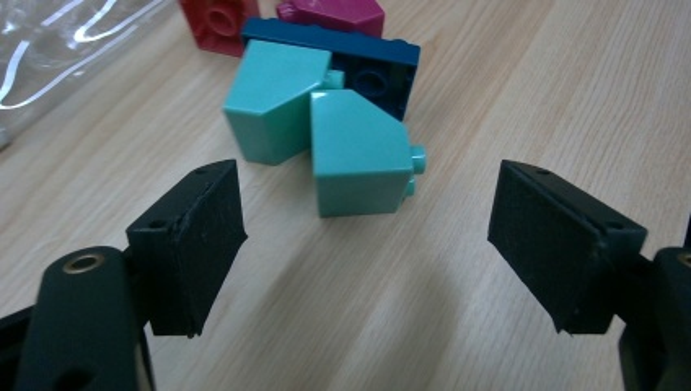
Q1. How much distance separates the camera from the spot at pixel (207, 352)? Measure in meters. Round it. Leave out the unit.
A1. 0.11

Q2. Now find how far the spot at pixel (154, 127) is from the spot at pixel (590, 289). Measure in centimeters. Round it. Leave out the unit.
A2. 15

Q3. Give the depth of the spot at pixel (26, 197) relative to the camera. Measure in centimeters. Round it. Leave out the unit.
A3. 13

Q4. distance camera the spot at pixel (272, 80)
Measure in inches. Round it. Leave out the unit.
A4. 5

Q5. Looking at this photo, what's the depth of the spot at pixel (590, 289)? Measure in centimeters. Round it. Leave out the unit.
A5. 7

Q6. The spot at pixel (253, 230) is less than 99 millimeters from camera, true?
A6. No.

